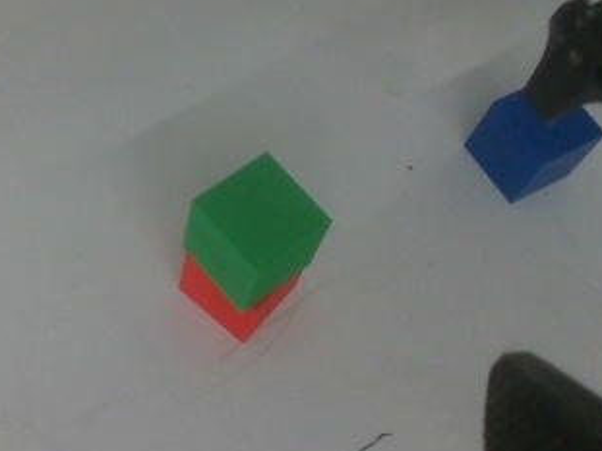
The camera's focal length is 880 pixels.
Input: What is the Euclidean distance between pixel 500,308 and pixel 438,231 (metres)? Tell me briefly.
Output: Roughly 0.060 m in a straight line.
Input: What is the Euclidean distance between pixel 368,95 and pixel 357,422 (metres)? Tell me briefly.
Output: Roughly 0.235 m in a straight line.
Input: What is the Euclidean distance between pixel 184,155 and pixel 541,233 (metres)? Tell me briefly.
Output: Roughly 0.231 m in a straight line.
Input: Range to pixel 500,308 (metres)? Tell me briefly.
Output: Approximately 0.545 m.
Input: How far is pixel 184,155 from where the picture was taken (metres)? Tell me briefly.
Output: Depth: 0.559 m.
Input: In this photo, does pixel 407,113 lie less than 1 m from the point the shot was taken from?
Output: Yes
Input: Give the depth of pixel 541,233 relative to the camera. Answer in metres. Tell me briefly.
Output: 0.579 m from the camera.
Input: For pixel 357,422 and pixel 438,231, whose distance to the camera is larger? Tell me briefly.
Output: Pixel 438,231 is more distant.
